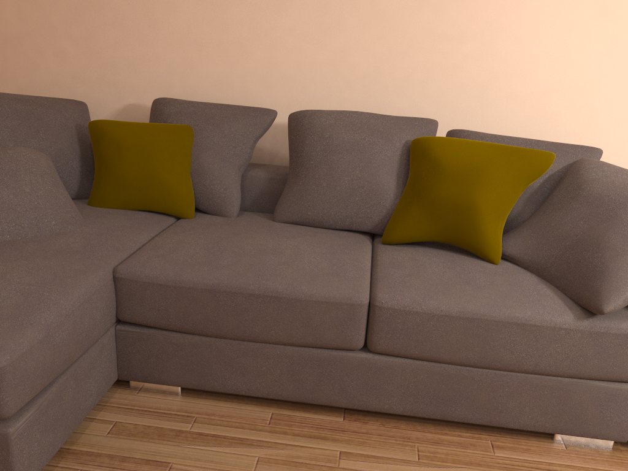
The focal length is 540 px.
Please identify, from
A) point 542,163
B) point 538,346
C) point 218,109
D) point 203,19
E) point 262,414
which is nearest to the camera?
point 538,346

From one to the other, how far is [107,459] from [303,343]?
2.61 ft

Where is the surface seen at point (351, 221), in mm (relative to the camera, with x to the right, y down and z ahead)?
(181, -67, 2649)

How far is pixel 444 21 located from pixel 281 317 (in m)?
1.97

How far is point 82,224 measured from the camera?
8.01 ft

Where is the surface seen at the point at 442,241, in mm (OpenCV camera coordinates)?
(573, 29, 2425)

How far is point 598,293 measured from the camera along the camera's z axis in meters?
1.91

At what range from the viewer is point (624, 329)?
1.92 meters

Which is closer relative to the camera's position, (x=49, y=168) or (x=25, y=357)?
(x=25, y=357)

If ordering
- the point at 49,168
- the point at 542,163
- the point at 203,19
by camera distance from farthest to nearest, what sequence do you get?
the point at 203,19
the point at 49,168
the point at 542,163

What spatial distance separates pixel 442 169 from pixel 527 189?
430 millimetres

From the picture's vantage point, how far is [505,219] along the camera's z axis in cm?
234

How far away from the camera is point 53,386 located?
1.78m

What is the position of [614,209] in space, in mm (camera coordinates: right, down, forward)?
(1138, -99, 2058)

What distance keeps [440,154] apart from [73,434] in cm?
188

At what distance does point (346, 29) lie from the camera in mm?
3081

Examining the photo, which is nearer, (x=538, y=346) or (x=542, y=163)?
(x=538, y=346)

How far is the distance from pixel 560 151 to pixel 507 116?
0.67 metres

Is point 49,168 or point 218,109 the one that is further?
point 218,109

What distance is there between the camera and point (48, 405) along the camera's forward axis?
175cm

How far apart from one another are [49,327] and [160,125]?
4.70 ft

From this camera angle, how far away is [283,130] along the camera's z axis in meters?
3.30

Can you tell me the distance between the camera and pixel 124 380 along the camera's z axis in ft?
7.66
